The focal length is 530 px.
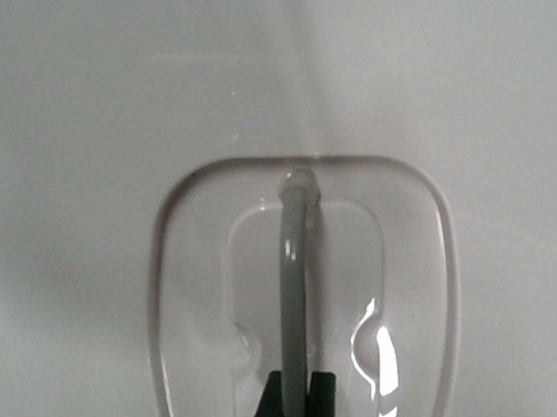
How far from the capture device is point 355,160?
192mm

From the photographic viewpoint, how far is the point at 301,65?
184mm

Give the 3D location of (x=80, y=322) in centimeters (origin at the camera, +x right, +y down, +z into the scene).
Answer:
(-7.5, 4.4, 20.8)

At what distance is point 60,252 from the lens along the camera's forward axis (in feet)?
0.669

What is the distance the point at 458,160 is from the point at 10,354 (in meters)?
0.184

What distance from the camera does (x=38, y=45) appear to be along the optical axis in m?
0.189

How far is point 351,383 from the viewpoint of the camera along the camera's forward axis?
20.5cm

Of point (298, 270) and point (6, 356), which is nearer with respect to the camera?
point (298, 270)

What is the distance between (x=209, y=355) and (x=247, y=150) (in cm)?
8.2

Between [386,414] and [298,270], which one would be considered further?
[386,414]

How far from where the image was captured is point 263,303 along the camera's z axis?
20.3 cm

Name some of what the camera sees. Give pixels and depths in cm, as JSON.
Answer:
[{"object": "lid", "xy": [304, 60], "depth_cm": 18.4}]

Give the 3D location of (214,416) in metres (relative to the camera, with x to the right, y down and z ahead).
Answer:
(-0.025, 0.083, 0.209)

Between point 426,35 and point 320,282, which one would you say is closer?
point 426,35

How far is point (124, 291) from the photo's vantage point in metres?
0.206

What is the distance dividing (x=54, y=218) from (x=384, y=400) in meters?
0.144

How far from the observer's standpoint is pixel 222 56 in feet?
0.613

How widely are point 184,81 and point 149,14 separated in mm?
25
